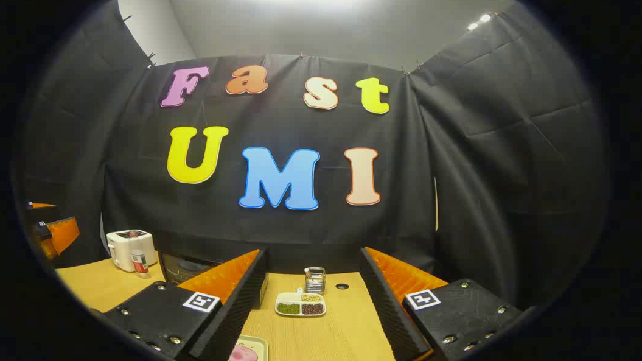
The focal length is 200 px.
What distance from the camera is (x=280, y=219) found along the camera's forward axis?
2.489ft

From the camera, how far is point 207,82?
83.0cm

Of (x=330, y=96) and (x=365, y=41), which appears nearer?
(x=330, y=96)

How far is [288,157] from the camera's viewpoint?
2.664 ft

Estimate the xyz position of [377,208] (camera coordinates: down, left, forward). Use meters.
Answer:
(0.143, -0.253, 0.837)

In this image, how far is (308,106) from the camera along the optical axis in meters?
0.889

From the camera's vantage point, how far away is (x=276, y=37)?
1746 mm

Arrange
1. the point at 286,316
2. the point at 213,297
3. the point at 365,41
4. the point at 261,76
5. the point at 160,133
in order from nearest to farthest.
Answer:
the point at 213,297 < the point at 286,316 < the point at 160,133 < the point at 261,76 < the point at 365,41

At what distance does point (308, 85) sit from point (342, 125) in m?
0.328

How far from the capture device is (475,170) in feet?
2.311

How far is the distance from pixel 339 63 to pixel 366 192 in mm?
919

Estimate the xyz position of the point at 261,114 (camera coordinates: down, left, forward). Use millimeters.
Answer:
(-349, 279, 836)

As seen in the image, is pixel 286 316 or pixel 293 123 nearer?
pixel 286 316

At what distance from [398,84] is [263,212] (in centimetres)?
116.4

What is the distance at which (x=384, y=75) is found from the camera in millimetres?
1054

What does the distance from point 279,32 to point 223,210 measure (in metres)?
2.373

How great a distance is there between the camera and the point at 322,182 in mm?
817
